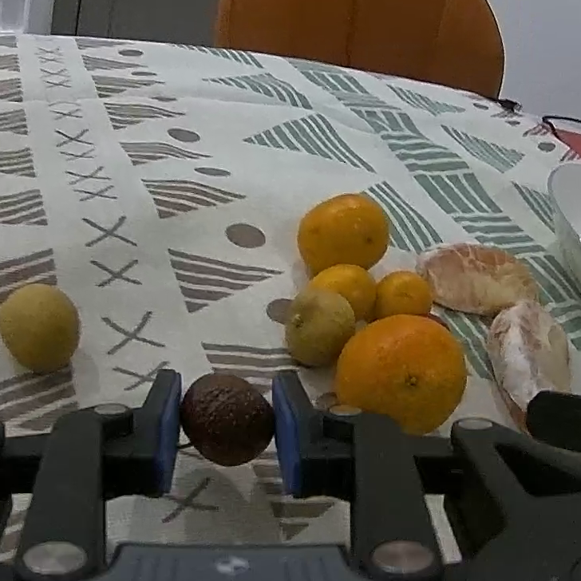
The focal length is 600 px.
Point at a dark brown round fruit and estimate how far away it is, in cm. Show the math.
Location: (226, 419)
Edges: (191, 384), (261, 454)
Size in pixels = √((261 − 191)² + (454 − 384)²) = 99 px
Physical size ≈ 2.2 cm
Depth = focal length × physical size ÷ size in pixels = 600 × 2.2 ÷ 99 = 13.3 cm
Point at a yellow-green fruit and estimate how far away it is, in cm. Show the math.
Location: (38, 327)
Edges: (13, 292), (68, 365)
Size in pixels = √((68 − 13)² + (365 − 292)²) = 91 px
Physical size ≈ 2.8 cm
Depth = focal length × physical size ÷ size in pixels = 600 × 2.8 ÷ 91 = 18.5 cm
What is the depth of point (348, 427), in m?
0.101
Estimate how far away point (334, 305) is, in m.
0.203
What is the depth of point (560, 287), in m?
0.289
